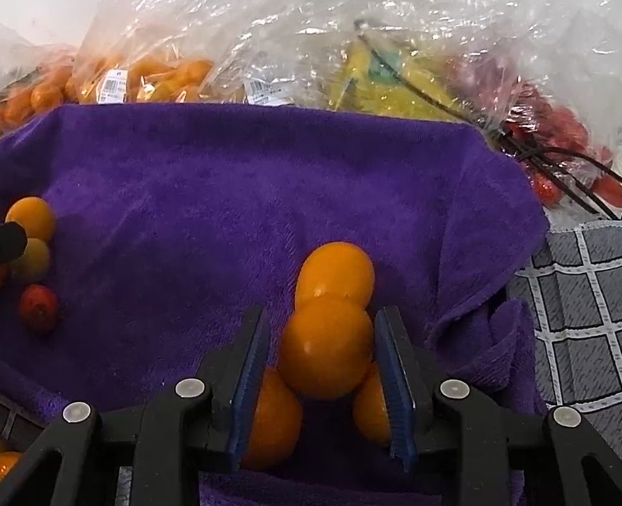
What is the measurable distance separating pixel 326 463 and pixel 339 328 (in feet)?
0.177

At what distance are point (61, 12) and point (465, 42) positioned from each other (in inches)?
18.07

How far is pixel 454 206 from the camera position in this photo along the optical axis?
186 mm

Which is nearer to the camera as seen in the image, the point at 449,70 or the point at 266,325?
the point at 266,325

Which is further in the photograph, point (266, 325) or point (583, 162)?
point (583, 162)

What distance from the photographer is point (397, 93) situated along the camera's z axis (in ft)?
0.779

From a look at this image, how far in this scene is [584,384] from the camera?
0.451 feet

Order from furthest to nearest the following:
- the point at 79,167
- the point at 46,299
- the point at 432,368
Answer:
the point at 79,167
the point at 46,299
the point at 432,368

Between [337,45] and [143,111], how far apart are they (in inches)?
5.86

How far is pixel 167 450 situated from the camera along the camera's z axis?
6.1cm

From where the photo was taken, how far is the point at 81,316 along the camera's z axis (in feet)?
0.550

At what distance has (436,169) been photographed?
0.212 meters

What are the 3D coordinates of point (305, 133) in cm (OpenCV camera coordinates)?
(-0.4, -7.4, 22.8)

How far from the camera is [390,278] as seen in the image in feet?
0.587

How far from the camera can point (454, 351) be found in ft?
0.421

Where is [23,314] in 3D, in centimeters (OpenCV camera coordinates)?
(-14.3, 3.4, 14.9)

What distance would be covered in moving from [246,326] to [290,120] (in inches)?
6.30

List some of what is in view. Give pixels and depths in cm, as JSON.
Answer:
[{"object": "round orange", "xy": [328, 347], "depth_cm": 11.7}, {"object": "small red fruit", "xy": [38, 307], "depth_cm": 15.2}]
